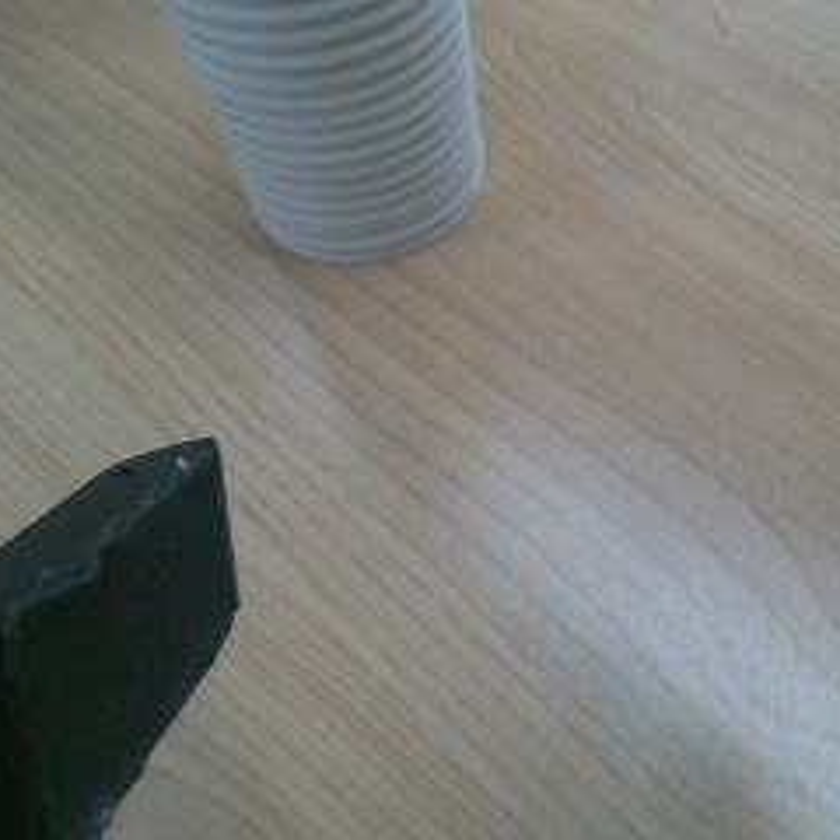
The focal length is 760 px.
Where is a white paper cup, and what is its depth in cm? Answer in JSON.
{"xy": [334, 78], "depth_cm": 17.1}
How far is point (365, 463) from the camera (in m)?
0.19
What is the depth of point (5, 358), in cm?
21.1
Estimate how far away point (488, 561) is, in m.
0.17
